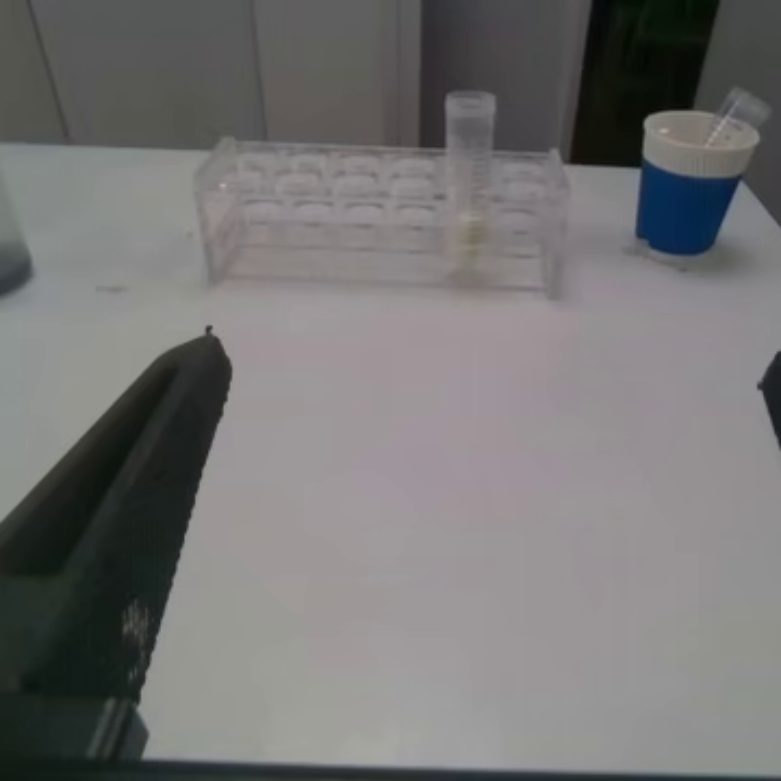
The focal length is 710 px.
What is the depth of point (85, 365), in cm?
40.8
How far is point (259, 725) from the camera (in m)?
0.251
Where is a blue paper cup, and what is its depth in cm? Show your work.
Position in the image: (690, 172)
Opposite edges: (691, 254), (703, 113)
Size in pixels = √((703 - 691)² + (254 - 113)²) = 142 px
Physical size ≈ 10.3 cm
Depth = focal length · physical size / size in pixels = 710 · 10.3 / 142 = 51.5 cm
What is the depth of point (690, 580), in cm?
30.3
